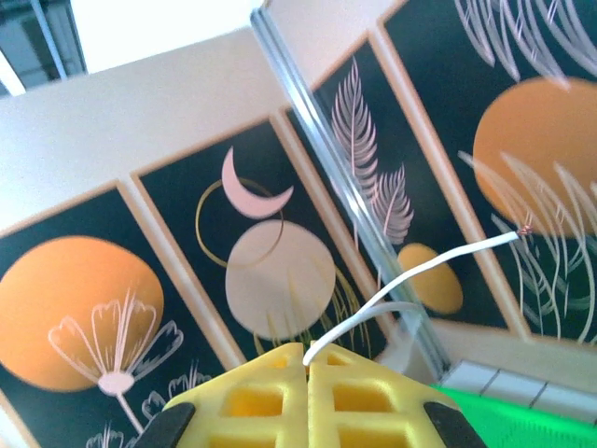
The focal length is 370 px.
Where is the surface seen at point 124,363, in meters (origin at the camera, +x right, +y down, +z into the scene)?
(-0.313, 0.244, 0.659)

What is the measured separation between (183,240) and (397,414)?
706 mm

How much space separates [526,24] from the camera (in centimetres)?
44.2

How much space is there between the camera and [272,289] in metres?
0.791

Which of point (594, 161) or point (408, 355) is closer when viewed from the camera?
point (594, 161)

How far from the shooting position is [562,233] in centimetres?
53.2

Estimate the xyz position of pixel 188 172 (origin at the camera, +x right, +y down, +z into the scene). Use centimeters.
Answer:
(-21.9, -11.2, 73.9)

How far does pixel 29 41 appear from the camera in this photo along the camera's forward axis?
8.511ft

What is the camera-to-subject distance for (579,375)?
628 millimetres

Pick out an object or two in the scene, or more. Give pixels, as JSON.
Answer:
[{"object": "white cable", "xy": [448, 257]}]

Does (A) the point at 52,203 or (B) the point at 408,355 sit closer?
(A) the point at 52,203

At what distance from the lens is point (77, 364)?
62.9 cm

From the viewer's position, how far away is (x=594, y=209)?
481 millimetres

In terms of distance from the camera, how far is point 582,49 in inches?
16.20

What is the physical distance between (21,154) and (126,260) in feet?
0.810

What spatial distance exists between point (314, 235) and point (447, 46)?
45.7 cm

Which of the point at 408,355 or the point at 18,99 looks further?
the point at 408,355

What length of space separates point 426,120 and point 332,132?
0.262 meters
